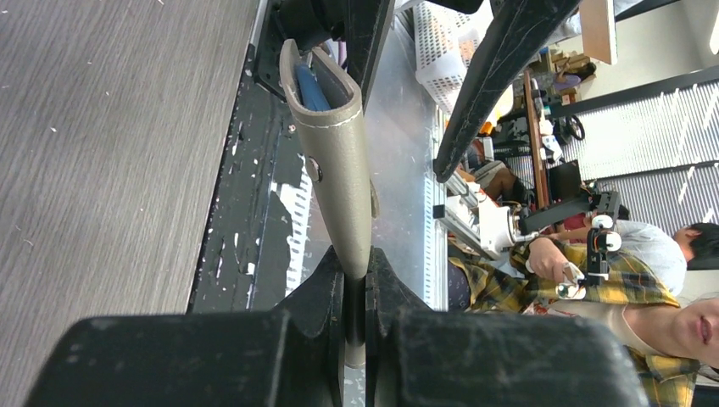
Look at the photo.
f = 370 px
### The spot at (402, 339) closer than 6 cm to the lens? Yes or no?
yes

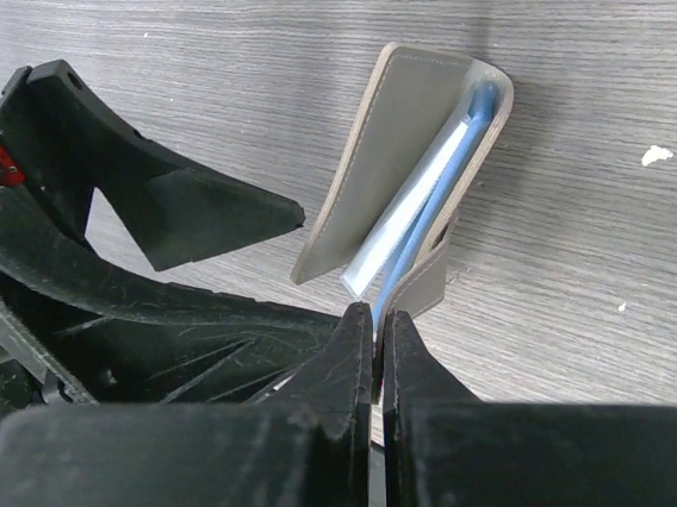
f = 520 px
### The spot at (432, 506) closer than 5 cm to the lens? Yes or no?
yes

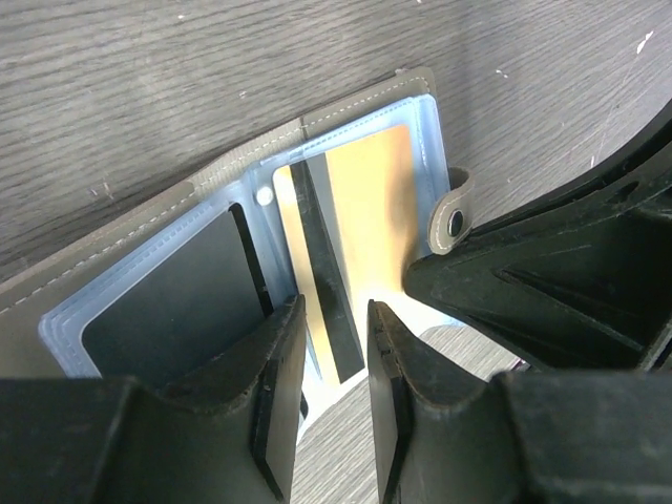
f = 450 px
### The spot at (461, 26) closer than 8.4 cm to the lens? Yes or no?
no

